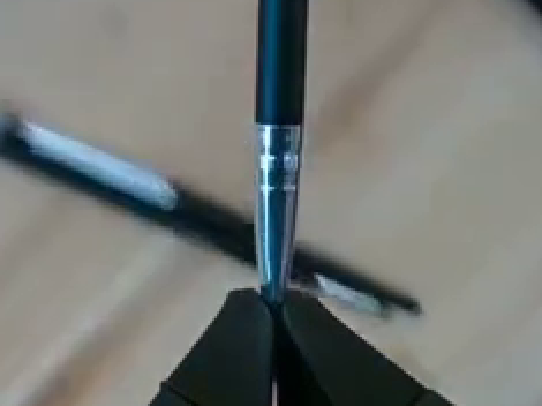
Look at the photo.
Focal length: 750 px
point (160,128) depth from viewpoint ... 186 mm
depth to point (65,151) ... 176 mm
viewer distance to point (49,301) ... 194 mm
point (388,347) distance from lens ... 259 mm
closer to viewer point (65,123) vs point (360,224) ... point (65,123)
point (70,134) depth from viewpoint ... 176 mm
